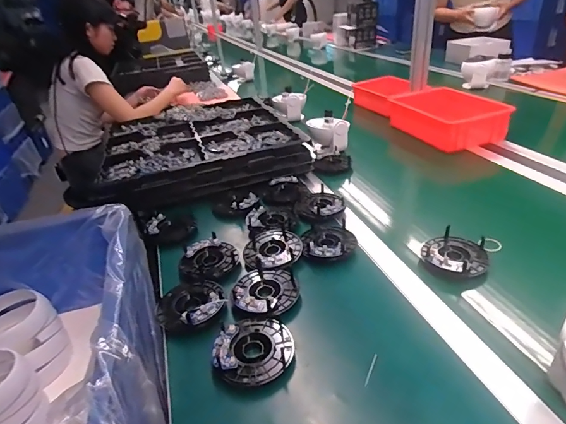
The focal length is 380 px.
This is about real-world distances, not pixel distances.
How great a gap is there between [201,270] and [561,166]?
2.945 feet

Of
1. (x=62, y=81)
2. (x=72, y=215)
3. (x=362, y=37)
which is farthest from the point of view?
(x=362, y=37)

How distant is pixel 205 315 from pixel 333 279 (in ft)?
0.67

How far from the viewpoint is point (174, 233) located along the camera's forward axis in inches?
29.53

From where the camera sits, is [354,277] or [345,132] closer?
[354,277]

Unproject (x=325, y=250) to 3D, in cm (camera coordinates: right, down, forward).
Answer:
(7.2, 6.4, 64.1)

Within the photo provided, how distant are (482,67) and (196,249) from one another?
1.30 metres

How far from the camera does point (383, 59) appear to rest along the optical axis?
7.728ft

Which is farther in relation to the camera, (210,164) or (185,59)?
(185,59)

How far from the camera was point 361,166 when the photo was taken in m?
1.26

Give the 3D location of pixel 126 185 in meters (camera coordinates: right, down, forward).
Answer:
(-0.330, -0.056, 0.799)

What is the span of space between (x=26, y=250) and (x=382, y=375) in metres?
0.54

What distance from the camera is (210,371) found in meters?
0.47

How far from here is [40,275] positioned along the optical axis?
2.028ft

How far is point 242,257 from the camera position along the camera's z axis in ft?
2.18

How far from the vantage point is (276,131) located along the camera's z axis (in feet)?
3.28

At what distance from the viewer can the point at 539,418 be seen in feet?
1.43

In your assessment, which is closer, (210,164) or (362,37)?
(210,164)

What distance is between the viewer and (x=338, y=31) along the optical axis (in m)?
2.57

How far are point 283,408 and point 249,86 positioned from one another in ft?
5.66

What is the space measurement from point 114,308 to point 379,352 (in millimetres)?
324

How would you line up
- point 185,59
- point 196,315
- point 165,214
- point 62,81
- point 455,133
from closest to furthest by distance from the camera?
point 196,315
point 165,214
point 455,133
point 62,81
point 185,59

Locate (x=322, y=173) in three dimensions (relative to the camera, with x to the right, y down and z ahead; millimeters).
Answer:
(99, -97, 954)
